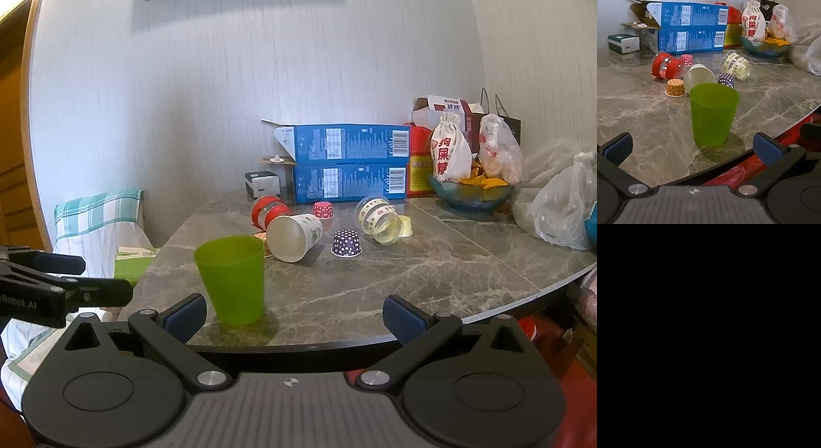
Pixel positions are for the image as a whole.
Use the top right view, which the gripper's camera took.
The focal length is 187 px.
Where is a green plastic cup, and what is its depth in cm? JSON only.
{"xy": [712, 114], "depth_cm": 24.7}
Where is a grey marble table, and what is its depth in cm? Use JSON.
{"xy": [632, 99], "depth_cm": 40.1}
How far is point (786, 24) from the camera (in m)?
0.675
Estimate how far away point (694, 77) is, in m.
0.408
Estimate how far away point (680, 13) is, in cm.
64.0
